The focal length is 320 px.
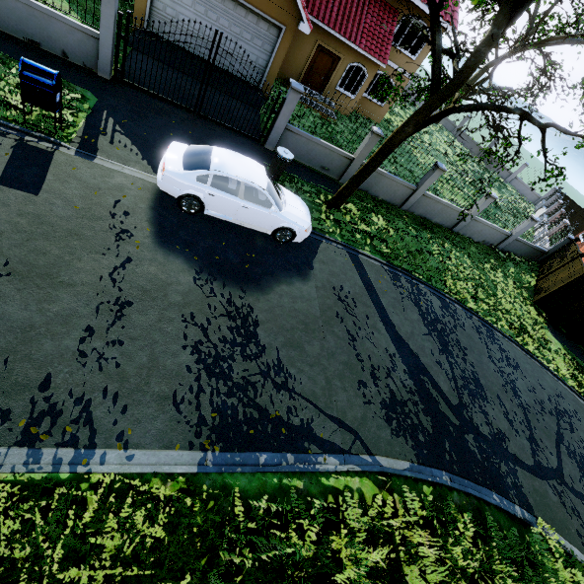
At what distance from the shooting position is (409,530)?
620 cm

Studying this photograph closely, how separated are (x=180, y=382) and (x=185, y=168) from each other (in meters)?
5.18

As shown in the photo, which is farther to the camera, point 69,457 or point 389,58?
point 389,58

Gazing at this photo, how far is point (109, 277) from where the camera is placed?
20.5 ft

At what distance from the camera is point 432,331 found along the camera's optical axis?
10654 millimetres

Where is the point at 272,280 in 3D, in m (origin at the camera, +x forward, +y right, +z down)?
(8.42, -0.52, -0.31)

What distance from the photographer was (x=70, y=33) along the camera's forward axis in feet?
29.8

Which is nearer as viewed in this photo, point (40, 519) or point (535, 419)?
point (40, 519)

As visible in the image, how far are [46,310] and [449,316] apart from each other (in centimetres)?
1194

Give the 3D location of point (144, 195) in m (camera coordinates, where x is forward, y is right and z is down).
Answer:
(7.98, -3.80, -2.48)

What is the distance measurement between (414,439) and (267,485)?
394cm

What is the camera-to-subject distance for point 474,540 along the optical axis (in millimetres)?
6871

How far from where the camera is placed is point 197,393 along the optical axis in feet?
19.0

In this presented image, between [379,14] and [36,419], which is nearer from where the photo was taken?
[36,419]

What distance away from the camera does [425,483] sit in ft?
23.3

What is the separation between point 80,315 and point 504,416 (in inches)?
455

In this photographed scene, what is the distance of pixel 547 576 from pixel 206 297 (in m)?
9.45

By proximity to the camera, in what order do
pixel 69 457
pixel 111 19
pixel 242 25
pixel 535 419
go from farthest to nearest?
1. pixel 242 25
2. pixel 535 419
3. pixel 111 19
4. pixel 69 457

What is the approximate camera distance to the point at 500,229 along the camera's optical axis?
17571 millimetres

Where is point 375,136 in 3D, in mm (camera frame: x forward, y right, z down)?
(12538, 3323, -6222)

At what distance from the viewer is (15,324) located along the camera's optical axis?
5.01m

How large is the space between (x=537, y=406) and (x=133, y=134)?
15.7 meters

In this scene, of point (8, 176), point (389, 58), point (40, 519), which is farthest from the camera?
point (389, 58)
